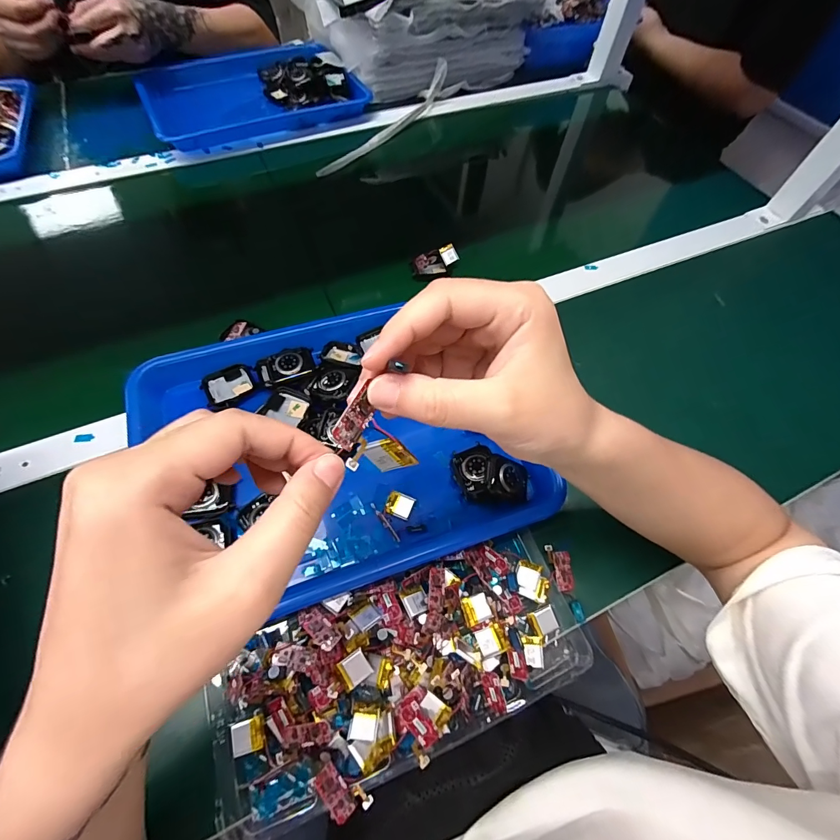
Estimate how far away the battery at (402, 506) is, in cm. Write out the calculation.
Edges: (386, 500), (412, 511)
Actual size ≈ 2.3 cm
Size in the image = √((412 − 386)² + (511 − 500)²) = 28 px
Focal length ≈ 400 px
Depth = focal length × actual size / size in the image = 400 × 2.3 / 28 = 32.9 cm
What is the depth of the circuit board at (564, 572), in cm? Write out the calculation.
Edges: (558, 550), (566, 594)
Actual size ≈ 3.6 cm
Size in the image = √((566 − 558)² + (594 − 550)²) = 45 px
Depth = focal length × actual size / size in the image = 400 × 3.6 / 45 = 32.0 cm
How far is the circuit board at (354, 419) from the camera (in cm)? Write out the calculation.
Edges: (372, 378), (332, 443)
Actual size ≈ 3.0 cm
Size in the image = √((372 − 332)² + (443 − 378)²) = 76 px
Depth = focal length × actual size / size in the image = 400 × 3.0 / 76 = 15.8 cm
